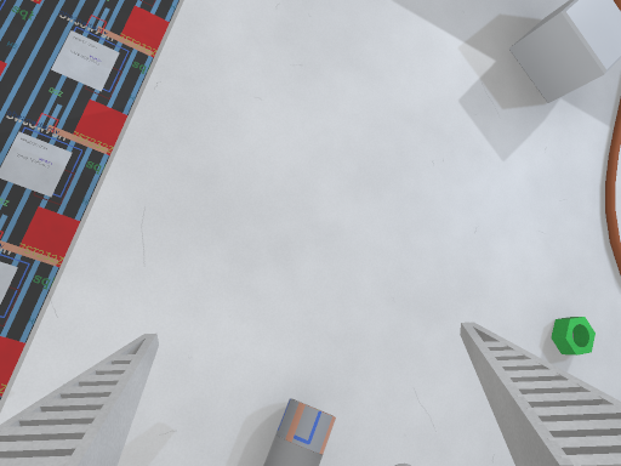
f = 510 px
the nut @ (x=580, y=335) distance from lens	28.0 cm
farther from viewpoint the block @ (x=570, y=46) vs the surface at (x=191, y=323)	the block @ (x=570, y=46)
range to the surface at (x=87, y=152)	94.7 cm
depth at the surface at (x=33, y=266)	88.1 cm
